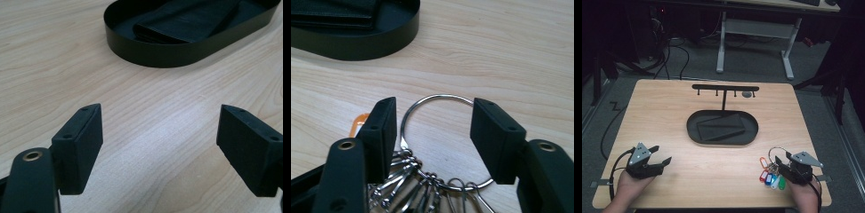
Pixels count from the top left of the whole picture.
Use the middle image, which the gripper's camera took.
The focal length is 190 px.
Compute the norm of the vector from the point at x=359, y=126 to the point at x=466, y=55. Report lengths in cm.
Approximately 14.6 centimetres.
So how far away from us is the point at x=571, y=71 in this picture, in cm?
Approximately 23.0 centimetres.
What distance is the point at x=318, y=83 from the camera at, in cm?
Approximately 18.0 centimetres.
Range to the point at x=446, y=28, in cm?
Approximately 26.1 centimetres.
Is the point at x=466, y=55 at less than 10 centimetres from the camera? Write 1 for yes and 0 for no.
0
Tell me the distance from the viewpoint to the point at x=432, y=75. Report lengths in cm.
Approximately 20.3 centimetres.
